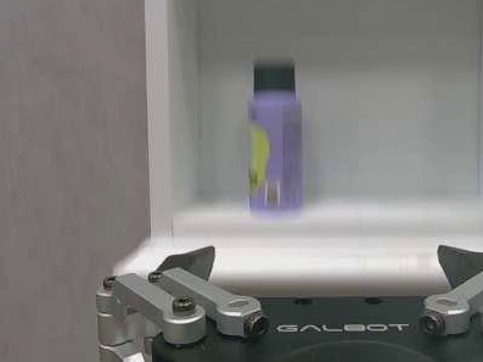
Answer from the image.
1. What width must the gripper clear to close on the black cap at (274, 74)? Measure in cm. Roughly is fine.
About 3 cm
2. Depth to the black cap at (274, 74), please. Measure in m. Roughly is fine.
About 0.39 m
